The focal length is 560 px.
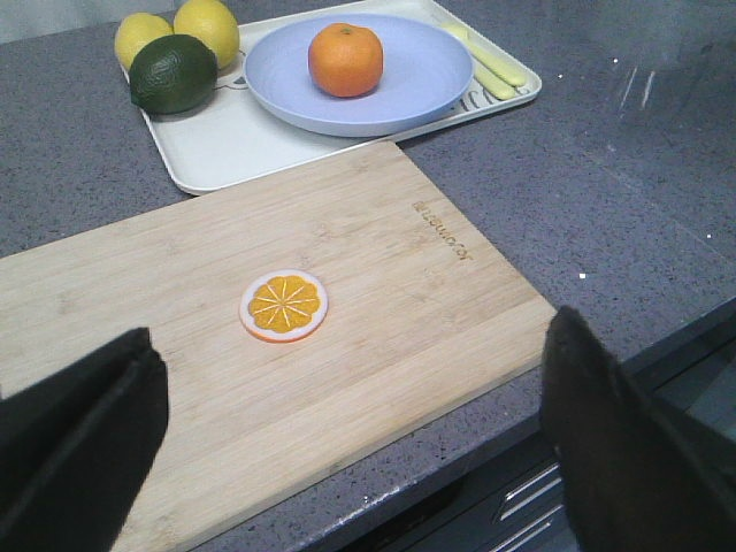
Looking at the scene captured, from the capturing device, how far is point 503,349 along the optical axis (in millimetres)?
351

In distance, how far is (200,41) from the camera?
0.522m

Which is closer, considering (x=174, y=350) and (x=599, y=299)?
(x=174, y=350)

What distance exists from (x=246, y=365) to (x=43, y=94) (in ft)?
1.322

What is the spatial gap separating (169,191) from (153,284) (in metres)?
0.116

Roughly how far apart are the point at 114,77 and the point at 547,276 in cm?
47.5

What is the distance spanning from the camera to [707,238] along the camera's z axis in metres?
0.429

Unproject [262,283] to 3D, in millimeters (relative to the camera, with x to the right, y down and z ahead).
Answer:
(-71, 22, 377)

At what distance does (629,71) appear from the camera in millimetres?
603

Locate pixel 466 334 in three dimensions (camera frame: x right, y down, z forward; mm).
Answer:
(62, 53, 358)

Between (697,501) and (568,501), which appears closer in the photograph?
(697,501)

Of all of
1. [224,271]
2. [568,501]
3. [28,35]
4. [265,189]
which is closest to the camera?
[568,501]

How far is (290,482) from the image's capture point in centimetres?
29.3

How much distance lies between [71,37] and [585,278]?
608 millimetres

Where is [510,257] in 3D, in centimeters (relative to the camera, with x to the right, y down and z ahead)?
(10.4, 0.5, 41.7)

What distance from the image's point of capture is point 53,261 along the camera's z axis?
0.390 meters

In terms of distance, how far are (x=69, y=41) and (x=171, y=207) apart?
13.60 inches

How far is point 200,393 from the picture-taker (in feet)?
1.064

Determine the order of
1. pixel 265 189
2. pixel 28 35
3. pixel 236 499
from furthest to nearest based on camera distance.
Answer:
pixel 28 35 > pixel 265 189 > pixel 236 499

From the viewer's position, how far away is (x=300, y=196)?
44.5 centimetres

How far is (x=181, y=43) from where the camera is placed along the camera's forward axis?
509 millimetres

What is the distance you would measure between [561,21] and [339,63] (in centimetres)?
33.2

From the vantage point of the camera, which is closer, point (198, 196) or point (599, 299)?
point (599, 299)
